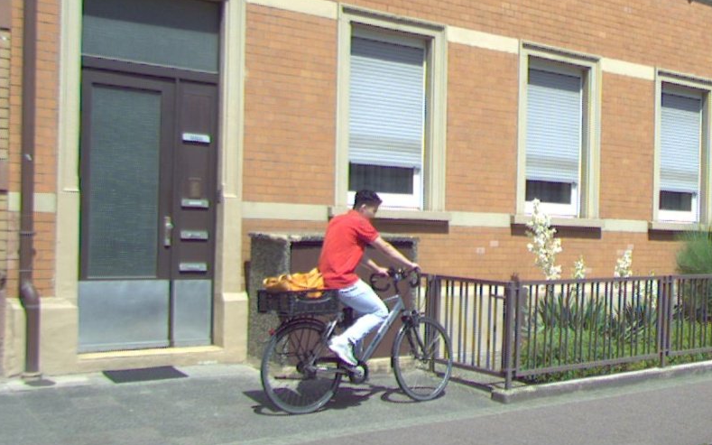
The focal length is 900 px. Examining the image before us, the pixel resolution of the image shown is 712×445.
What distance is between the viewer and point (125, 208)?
27.3 ft

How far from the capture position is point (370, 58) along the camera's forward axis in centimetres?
951

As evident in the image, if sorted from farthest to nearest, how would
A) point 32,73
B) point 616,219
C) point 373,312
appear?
point 616,219 → point 32,73 → point 373,312

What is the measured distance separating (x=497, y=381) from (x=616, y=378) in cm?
117

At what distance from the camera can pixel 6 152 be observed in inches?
301

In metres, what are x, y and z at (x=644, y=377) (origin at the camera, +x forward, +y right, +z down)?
(8.35, 2.79, 1.44)

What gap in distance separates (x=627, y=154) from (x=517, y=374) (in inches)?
182

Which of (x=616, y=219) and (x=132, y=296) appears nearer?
(x=132, y=296)

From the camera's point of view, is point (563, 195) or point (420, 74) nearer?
point (420, 74)

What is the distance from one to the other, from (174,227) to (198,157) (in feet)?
2.17

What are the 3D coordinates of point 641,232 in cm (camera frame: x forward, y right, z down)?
(1132, 373, 12)

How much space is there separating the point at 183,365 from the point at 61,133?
2149 mm

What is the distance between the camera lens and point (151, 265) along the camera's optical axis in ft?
27.6

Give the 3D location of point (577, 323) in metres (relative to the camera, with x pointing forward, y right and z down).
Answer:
(8.04, 2.05, 0.90)

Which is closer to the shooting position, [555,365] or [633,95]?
[555,365]

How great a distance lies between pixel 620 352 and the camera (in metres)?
8.33

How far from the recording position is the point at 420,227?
9.63m

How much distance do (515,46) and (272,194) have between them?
11.4 ft

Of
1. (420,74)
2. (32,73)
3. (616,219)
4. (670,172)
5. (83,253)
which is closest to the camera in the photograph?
(32,73)

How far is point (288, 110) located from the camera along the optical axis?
887 cm

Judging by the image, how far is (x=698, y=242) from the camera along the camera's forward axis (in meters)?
10.6

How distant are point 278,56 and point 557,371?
393cm

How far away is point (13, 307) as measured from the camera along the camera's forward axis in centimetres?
764
